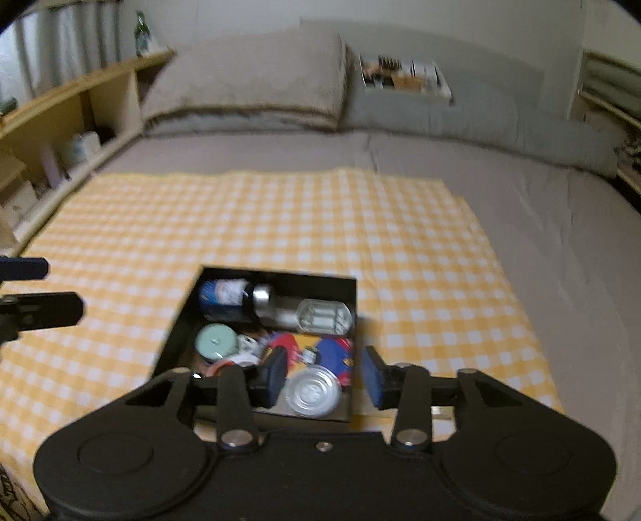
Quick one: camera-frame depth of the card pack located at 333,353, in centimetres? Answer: 33.0 centimeters.
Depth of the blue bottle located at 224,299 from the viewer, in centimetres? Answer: 33.5 centimeters.
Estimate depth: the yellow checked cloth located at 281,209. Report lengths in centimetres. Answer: 57.4 centimeters.
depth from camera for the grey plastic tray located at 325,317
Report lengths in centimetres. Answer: 36.8 centimeters.
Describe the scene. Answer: A black gripper reaches over a bed covered with grey bedding and a yellow and white checked cloth. On the cloth is an open black box holding a dark bottle with a blue label, a glass jar, round lids and other small items. Pillows and a small tray of items are at the head of the bed, with wooden shelves on either side.
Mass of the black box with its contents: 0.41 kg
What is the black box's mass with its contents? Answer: 0.41 kg
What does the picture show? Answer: A black gripper in front of an open box of small items on a bed with a yellow checked cloth.
